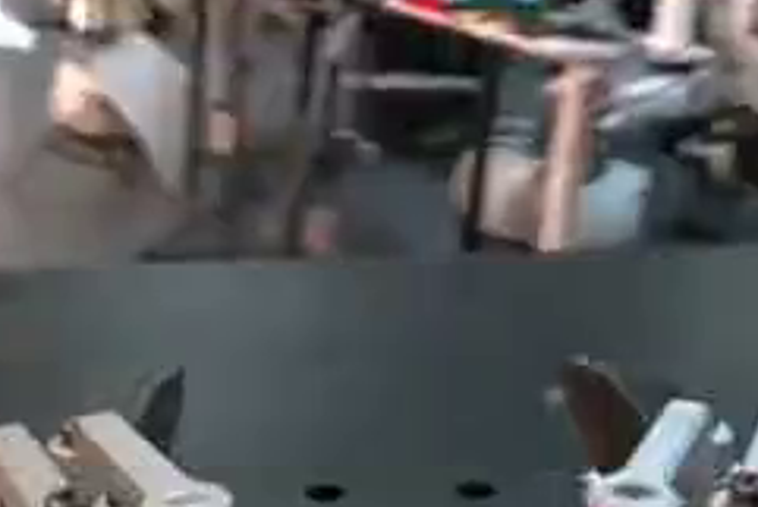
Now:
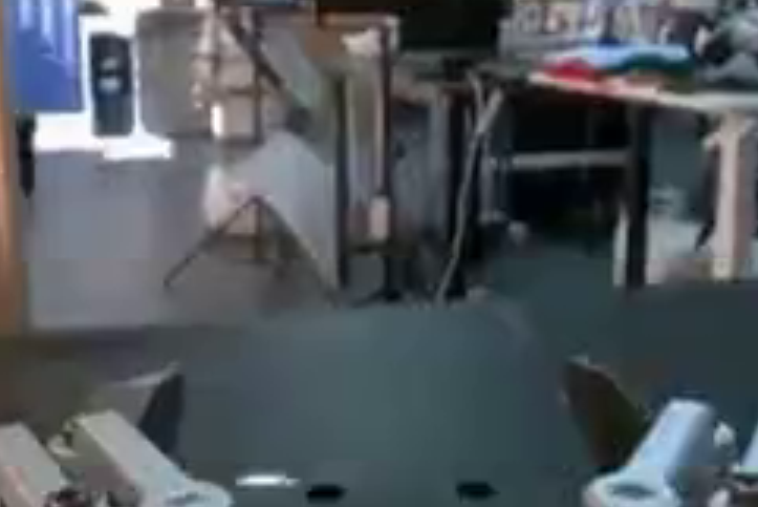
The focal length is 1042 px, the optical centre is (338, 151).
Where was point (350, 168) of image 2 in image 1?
[207, 75]
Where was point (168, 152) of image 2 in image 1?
[24, 41]
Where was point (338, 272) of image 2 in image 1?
[185, 181]
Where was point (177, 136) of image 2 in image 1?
[36, 25]
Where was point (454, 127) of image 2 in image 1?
[308, 46]
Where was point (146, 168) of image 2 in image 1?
out of view
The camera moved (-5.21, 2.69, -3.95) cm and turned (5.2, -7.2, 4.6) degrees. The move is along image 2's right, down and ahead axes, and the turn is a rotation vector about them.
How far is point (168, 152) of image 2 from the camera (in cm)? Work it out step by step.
Match in image 1: (24, 41)
Lens distortion: small
Without the rotation = (24, 41) rotated by (-5.2, 7.2, -4.6) degrees = (160, 157)
Parallax in x = 160 - 168 = -8 px, too small to triangulate
Estimated depth: about 620.1 cm
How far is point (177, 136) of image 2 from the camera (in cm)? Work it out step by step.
Match in image 1: (36, 25)
Lens distortion: small
Without the rotation = (36, 25) rotated by (-5.2, 7.2, -4.6) degrees = (170, 141)
Parallax in x = 170 - 177 = -7 px, too small to triangulate
Estimated depth: about 661.6 cm
